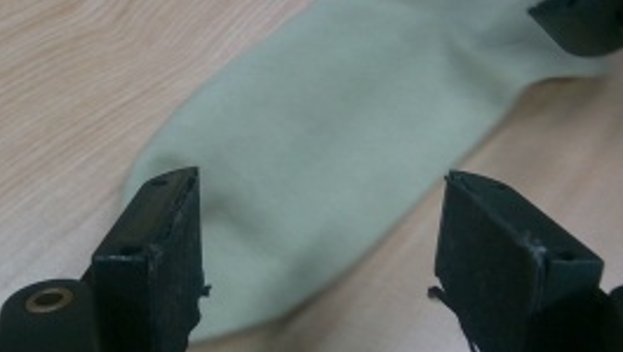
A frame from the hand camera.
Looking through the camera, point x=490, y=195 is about 0.090 meters away.
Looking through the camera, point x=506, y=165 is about 0.172 meters away.
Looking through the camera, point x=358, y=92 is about 0.172 meters away.
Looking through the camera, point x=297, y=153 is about 0.163 meters away.
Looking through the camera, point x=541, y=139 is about 0.178 meters away.
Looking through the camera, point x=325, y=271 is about 0.150 meters away.
